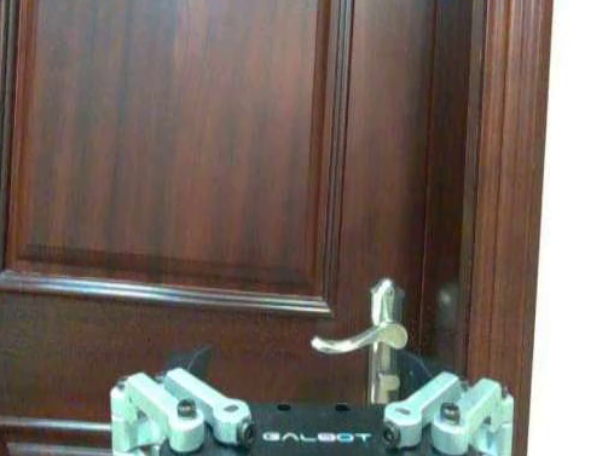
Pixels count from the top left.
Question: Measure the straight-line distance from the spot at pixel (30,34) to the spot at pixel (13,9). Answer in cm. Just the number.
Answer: 3.1

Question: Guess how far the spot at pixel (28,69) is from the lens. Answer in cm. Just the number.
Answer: 48.3

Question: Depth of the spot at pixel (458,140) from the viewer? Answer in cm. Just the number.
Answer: 46.3

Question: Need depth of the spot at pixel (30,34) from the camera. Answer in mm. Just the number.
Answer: 483

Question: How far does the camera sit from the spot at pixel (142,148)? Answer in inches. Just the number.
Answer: 19.6

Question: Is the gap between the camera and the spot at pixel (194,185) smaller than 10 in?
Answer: No

